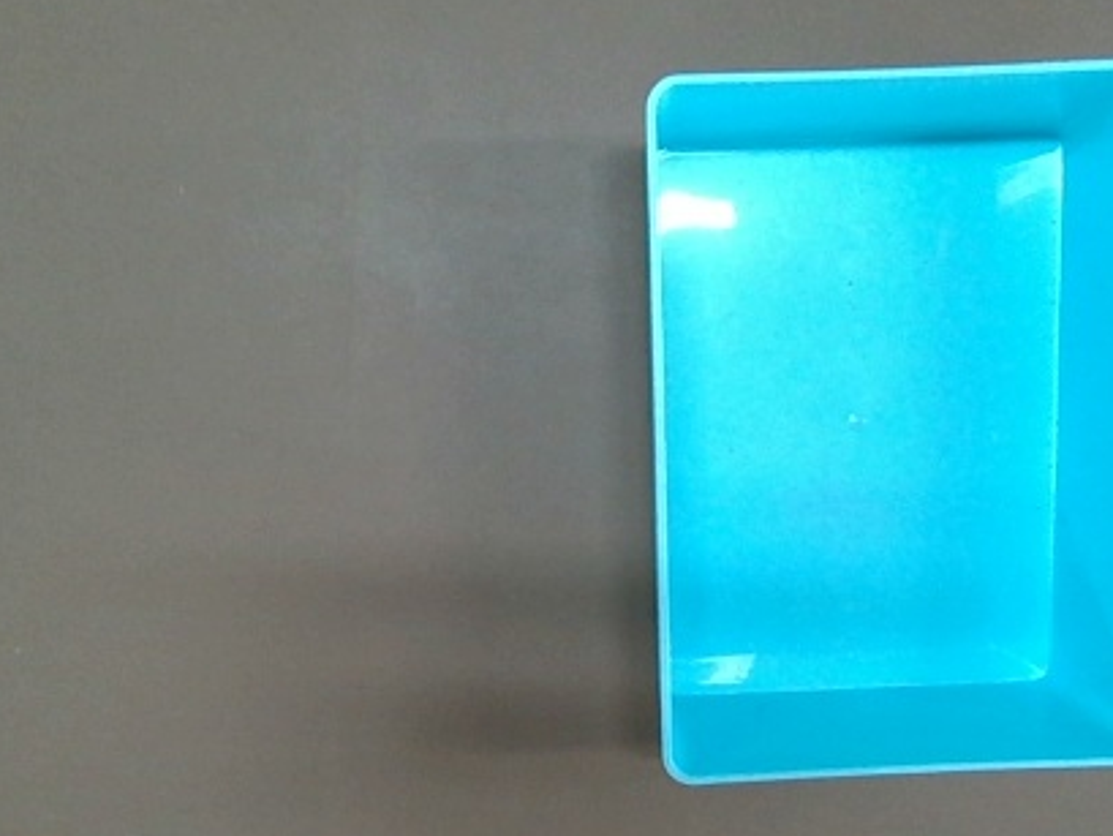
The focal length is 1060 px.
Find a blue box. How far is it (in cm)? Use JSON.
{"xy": [921, 270], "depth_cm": 56.2}
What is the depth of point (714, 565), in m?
0.583
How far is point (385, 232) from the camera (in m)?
0.559
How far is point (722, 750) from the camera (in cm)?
52.5
